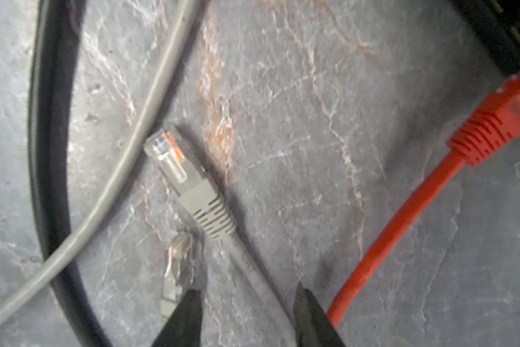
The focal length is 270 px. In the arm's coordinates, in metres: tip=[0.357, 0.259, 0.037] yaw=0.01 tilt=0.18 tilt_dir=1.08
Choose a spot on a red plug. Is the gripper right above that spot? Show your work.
Red plug: at (508, 110)
Where the gripper would land: (240, 265)
Gap right in the image ≈ 0.087 m
Gap up in the image ≈ 0.060 m
Image right, in the arm's axes = (cos(yaw), sin(yaw)) = (cos(0.01), sin(0.01)) = (1.000, 0.010)
Image up, in the arm's axes = (-sin(yaw), cos(yaw)) = (-0.010, 1.000)
Move = gap right × image right + gap up × image up = 0.087 × (1.000, 0.010) + 0.060 × (-0.010, 1.000) = (0.086, 0.061) m
Goal = tip + move = (0.357, 0.259) + (0.086, 0.061) = (0.443, 0.320) m
Distance to move = √(0.086² + 0.061²) = 0.105 m
Lined up (within 0.02 m)? 0.105 ≥ 0.02, so no
